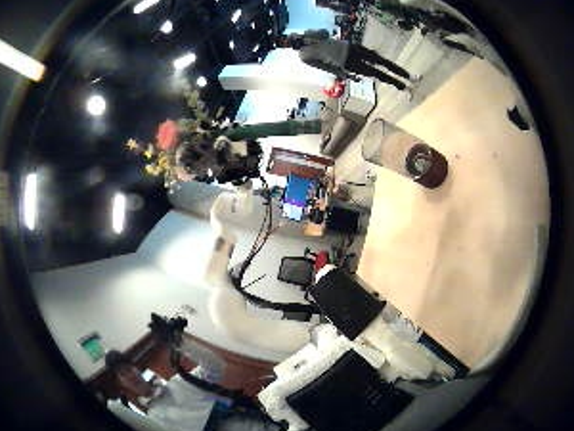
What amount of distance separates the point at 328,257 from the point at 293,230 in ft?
3.394

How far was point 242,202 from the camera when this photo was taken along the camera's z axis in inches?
22.04

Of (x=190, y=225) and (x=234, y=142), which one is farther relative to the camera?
(x=190, y=225)

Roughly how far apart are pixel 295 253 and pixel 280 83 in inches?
159.99

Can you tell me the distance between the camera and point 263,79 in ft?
9.013

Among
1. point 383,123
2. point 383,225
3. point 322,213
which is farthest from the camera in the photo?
point 322,213

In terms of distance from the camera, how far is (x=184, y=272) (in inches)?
67.34

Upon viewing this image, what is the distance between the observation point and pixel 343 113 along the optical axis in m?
2.248

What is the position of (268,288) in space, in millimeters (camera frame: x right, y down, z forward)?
(-264, 1075, 1996)

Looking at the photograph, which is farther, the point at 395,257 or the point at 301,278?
the point at 301,278

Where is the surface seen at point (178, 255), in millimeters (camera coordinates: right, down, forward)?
(-1702, 653, 1901)

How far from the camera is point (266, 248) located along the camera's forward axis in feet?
8.447

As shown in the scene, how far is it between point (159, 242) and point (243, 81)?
14.116 feet

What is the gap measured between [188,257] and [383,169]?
256.5cm

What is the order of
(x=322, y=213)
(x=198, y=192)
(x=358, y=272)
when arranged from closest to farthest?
(x=358, y=272)
(x=322, y=213)
(x=198, y=192)

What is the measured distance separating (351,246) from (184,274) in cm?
252.6

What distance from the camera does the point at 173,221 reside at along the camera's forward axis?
242.5 centimetres

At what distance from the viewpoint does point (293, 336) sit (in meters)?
0.308

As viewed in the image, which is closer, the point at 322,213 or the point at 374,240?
the point at 374,240

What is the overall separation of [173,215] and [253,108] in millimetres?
4094

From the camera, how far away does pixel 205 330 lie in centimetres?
116.1

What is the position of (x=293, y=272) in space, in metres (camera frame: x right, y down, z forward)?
(0.106, 0.902, 2.185)

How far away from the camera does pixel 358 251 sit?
1.908 meters
